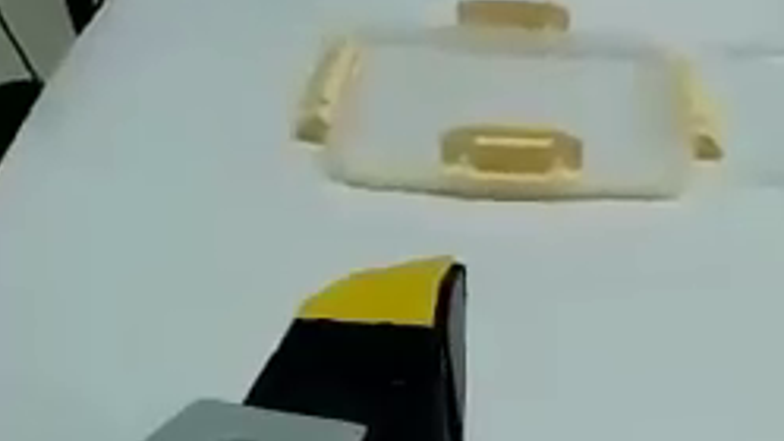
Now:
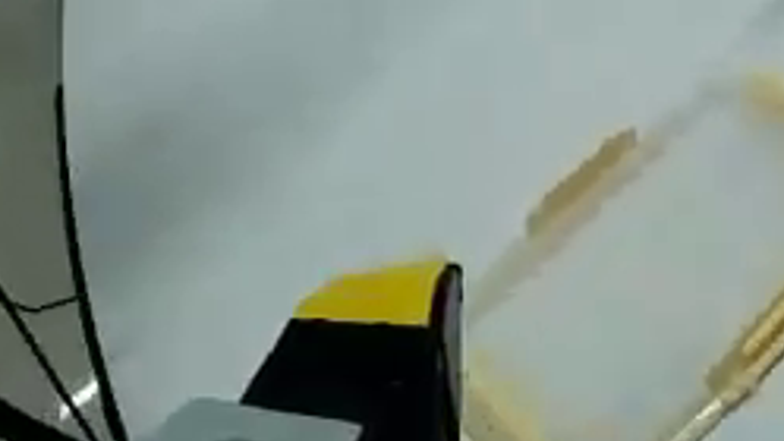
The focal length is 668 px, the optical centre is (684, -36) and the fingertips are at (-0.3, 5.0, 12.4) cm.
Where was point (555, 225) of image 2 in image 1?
[472, 31]
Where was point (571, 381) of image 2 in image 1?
[378, 105]
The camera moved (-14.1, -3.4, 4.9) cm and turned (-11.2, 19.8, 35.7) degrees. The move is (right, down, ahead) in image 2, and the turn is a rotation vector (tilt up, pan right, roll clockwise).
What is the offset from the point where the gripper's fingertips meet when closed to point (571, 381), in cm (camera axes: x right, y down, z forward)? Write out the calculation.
Match in image 1: (378, 105)
Lens distortion: noticeable, but triangulation still works here
Without the rotation = (378, 105) rotated by (11.2, -19.8, -35.7) degrees = (216, 248)
Shift in x = 216 - 571 = -355 px
Pixels from centre = 216 - 684 = -468 px
Depth = (focal length × move right - pixels from centre × move ahead) / shift = (668 × (-14.1) - (-468) × 4.9) / (-355) = (-9418.8 - (-2293.2)) / (-355) = -7125.6 / (-355) = 20.1 cm
Right of the camera ≈ -4.0 cm
Down from the camera ≈ 14.8 cm
From the fingertips = (right, down, depth) - fingertips = (-4.0, 14.8, 20.1) - (-0.3, 5.0, 12.4) = (-3.7, 9.8, 7.7) cm
Would closing now pinch that exact spot? no
